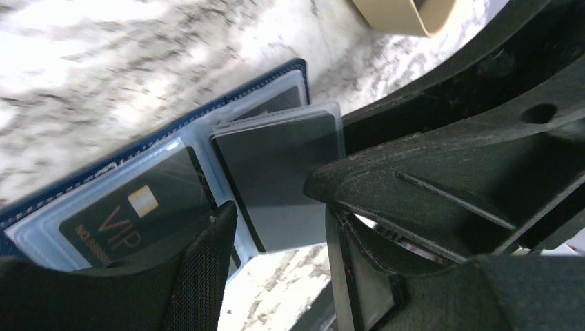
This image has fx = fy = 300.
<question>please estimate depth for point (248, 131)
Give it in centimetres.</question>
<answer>13.4 centimetres</answer>
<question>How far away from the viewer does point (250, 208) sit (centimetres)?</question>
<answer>15.5 centimetres</answer>
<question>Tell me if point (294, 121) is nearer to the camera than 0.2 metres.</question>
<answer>yes</answer>
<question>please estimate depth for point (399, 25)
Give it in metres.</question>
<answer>0.187 metres</answer>
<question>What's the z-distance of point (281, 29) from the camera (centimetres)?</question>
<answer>15.6 centimetres</answer>
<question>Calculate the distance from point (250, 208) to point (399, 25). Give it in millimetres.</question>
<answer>145 millimetres</answer>
